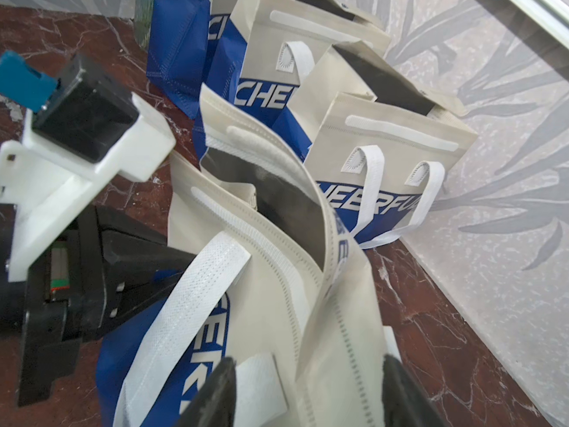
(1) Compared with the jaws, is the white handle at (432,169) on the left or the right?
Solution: Right.
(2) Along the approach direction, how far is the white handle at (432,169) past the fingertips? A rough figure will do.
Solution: About 23 cm.
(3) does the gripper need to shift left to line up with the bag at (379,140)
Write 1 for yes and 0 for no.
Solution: 0
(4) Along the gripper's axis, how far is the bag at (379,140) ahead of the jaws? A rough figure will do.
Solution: About 21 cm.
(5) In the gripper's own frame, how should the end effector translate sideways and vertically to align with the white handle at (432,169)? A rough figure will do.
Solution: 13 cm to the right, then 2 cm down.
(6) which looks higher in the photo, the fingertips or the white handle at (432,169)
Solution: The white handle at (432,169).
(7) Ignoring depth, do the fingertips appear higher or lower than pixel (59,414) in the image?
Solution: Higher.
